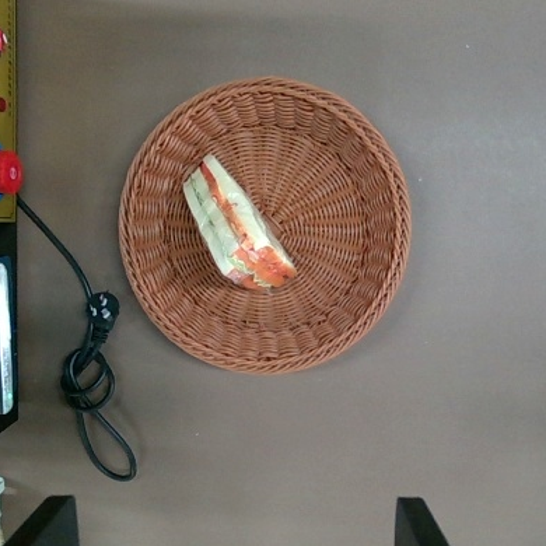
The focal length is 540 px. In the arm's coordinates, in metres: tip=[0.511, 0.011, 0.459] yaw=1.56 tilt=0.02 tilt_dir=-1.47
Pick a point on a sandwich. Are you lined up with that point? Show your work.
Sandwich: pixel (235, 226)
Going straight down, the gripper lands at: (275, 312)
Error right in the picture ≈ -0.032 m
Error up in the picture ≈ 0.091 m
Picture right, in the arm's axes = (cos(yaw), sin(yaw)) = (cos(1.56), sin(1.56)) = (0.011, 1.000)
Picture up, in the arm's axes = (-sin(yaw), cos(yaw)) = (-1.000, 0.011)
Move = error right · picture right + error up · picture up = -0.032 · (0.011, 1.000) + 0.091 · (-1.000, 0.011) = (-0.091, -0.031) m
New position = tip + move = (0.511, 0.011) + (-0.091, -0.031) = (0.420, -0.020) m
Distance to move = √((-0.091)² + (-0.031)²) = 0.096 m
Lined up (within 0.02 m)? 0.096 ≥ 0.02, so no
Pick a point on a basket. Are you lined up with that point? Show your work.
Basket: pixel (354, 275)
Going straight down, the gripper lands at: (275, 312)
Error right in the picture ≈ 0.087 m
Error up in the picture ≈ 0.040 m
Picture right, in the arm's axes = (cos(yaw), sin(yaw)) = (cos(1.56), sin(1.56)) = (0.011, 1.000)
Picture up, in the arm's axes = (-sin(yaw), cos(yaw)) = (-1.000, 0.011)
Move = error right · picture right + error up · picture up = 0.087 · (0.011, 1.000) + 0.040 · (-1.000, 0.011) = (-0.039, 0.087) m
New position = tip + move = (0.511, 0.011) + (-0.039, 0.087) = (0.472, 0.098) m
Distance to move = √((-0.039)² + 0.087²) = 0.095 m
Lined up (within 0.02 m)? 0.095 ≥ 0.02, so no
